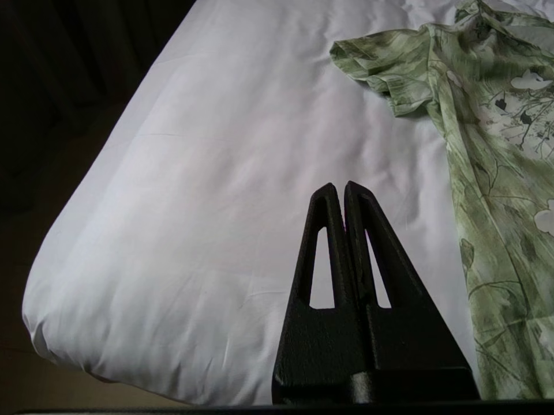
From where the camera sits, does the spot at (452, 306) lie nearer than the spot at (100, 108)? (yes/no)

yes

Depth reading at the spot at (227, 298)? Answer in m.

around 0.296 metres

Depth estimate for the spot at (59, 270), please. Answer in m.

around 0.321 metres

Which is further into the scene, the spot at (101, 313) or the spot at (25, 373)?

the spot at (25, 373)

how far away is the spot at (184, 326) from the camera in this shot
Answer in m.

around 0.286 metres

